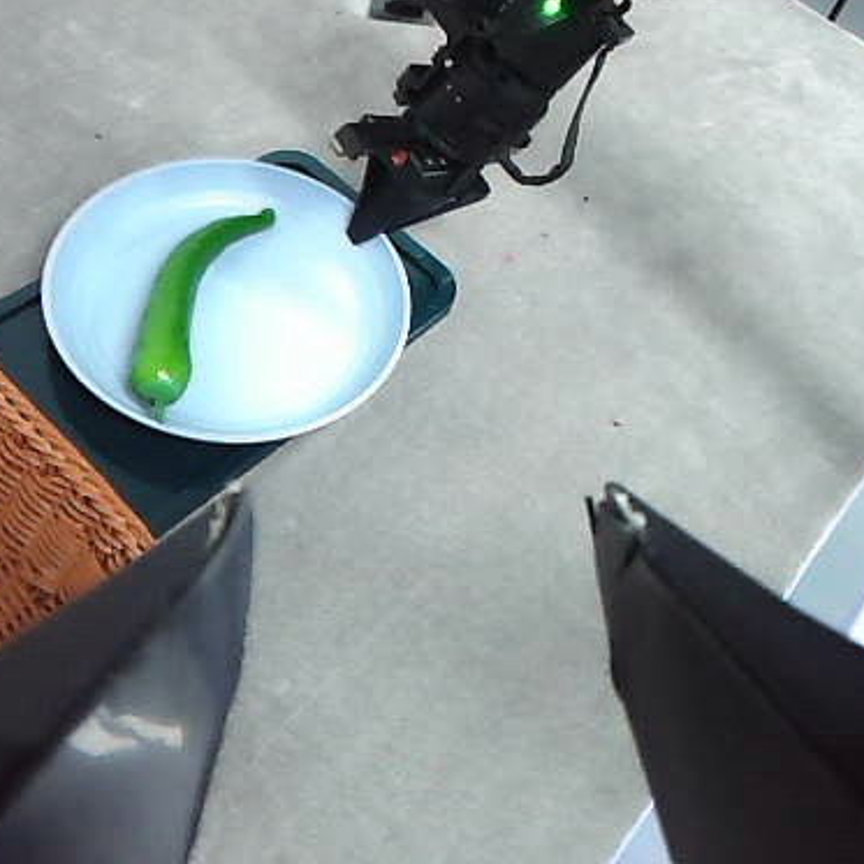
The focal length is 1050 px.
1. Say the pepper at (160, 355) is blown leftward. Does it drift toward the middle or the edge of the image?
the edge
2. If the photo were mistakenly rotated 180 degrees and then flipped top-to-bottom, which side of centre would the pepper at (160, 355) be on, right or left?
right
